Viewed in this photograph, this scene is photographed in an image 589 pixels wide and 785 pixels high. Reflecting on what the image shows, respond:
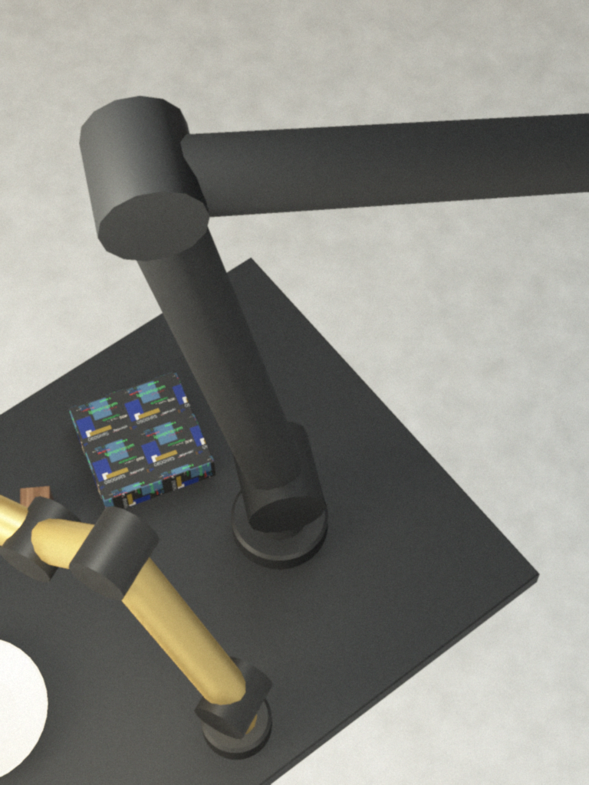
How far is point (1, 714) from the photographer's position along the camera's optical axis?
1.704m

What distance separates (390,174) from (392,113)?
2.035m

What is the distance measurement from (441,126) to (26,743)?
858 mm

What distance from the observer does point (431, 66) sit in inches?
128.51

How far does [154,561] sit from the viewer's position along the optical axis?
5.904ft

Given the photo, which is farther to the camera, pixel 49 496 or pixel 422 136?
pixel 49 496

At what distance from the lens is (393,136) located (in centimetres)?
121.6

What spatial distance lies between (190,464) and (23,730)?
0.367 meters

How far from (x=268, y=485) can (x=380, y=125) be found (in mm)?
533

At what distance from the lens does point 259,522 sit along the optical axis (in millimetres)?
1683

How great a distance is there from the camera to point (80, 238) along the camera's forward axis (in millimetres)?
3043

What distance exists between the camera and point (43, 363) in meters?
2.899

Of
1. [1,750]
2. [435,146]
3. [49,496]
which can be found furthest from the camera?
[49,496]

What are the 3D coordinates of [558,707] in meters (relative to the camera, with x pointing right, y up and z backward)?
(0.449, -0.536, -2.559)

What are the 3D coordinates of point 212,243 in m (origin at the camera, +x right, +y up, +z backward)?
(-0.070, 0.126, -1.273)

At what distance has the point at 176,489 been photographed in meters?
1.845

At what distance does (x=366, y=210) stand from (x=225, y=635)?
4.898ft

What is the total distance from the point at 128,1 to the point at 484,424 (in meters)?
1.296

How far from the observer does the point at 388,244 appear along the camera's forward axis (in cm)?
303.2

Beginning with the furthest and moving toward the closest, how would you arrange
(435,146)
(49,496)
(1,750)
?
(49,496)
(1,750)
(435,146)

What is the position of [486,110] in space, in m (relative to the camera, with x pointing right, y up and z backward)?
(0.409, 0.601, -3.203)

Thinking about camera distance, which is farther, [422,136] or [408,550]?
[408,550]
